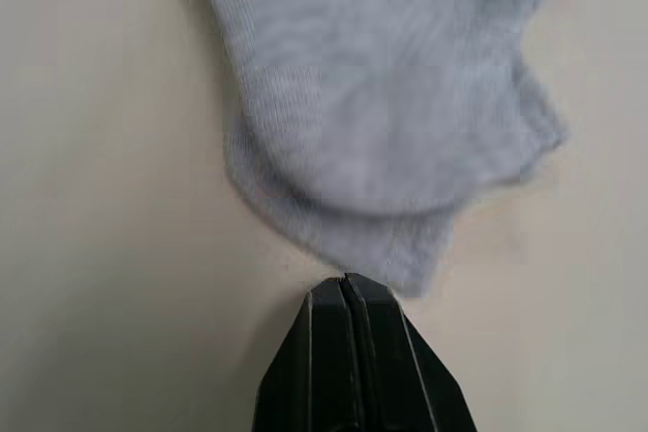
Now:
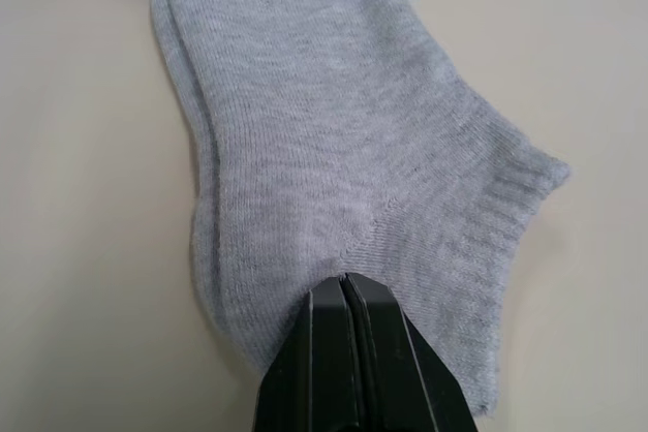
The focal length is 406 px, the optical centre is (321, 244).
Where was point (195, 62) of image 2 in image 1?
out of view
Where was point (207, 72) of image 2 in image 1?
out of view
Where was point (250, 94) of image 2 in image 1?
out of view
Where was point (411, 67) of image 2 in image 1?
out of view
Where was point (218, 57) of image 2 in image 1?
out of view
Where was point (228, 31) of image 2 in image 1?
out of view
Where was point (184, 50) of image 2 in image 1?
out of view
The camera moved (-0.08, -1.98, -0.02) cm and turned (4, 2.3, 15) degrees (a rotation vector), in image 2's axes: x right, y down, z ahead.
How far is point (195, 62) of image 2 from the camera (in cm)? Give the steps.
Match in image 1: out of view, so can't triangulate
Estimated depth ~ 11.7 cm
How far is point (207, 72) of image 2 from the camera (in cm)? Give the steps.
Match in image 1: out of view, so can't triangulate
Estimated depth ~ 11.5 cm
